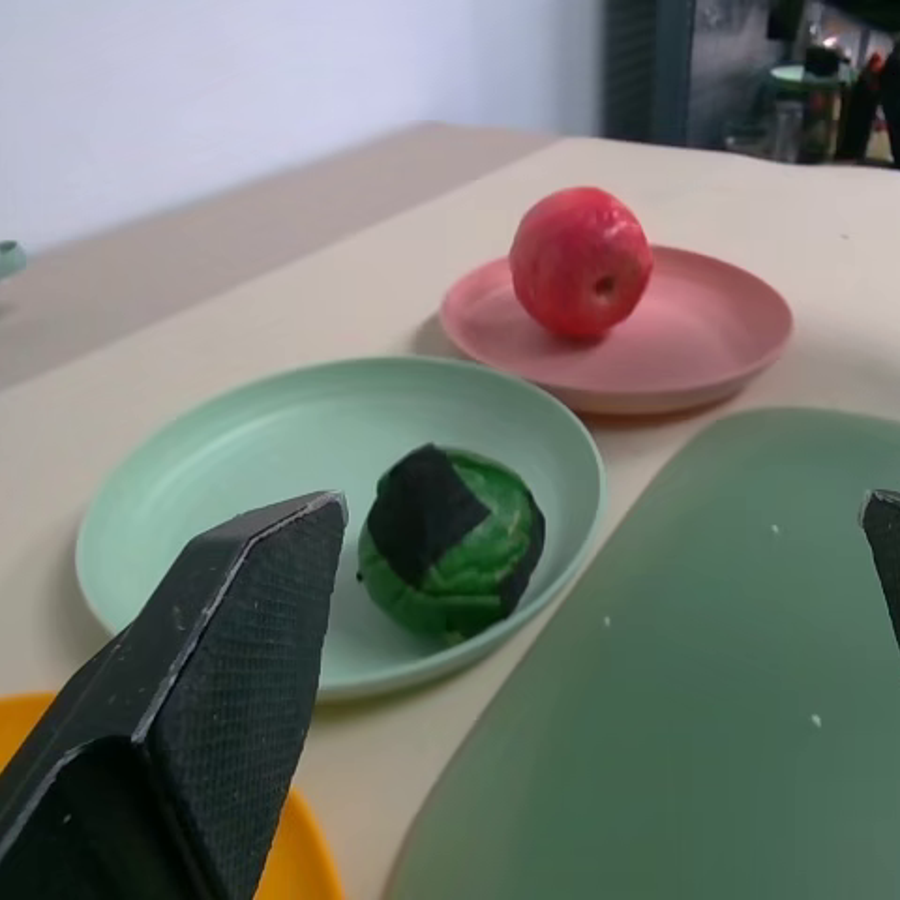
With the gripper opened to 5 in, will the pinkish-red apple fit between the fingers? yep
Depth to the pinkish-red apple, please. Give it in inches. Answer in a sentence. By my estimate, the pinkish-red apple is 14.7 in from the camera.
